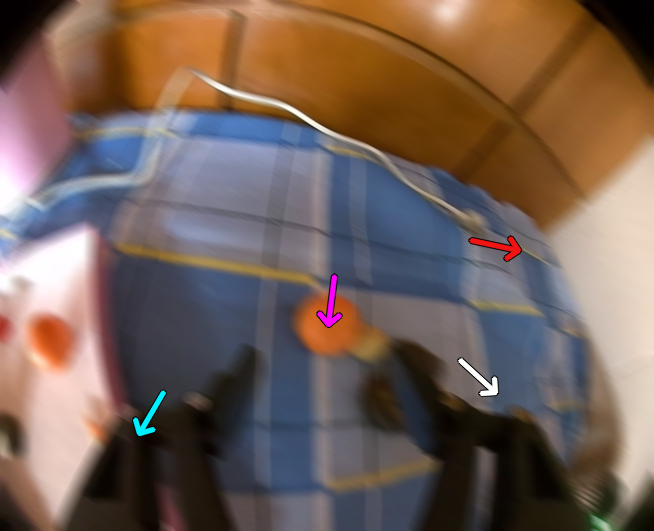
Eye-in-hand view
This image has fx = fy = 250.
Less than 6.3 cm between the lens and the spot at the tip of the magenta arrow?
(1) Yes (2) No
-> 2
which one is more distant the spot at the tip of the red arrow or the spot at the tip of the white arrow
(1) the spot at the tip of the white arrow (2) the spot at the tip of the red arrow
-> 2
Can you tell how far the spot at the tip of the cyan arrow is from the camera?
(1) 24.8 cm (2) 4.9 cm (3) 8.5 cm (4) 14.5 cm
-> 2
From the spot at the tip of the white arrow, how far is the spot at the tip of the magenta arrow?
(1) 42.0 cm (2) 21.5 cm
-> 2
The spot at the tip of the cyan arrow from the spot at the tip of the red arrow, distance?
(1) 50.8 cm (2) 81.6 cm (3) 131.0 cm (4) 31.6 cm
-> 1
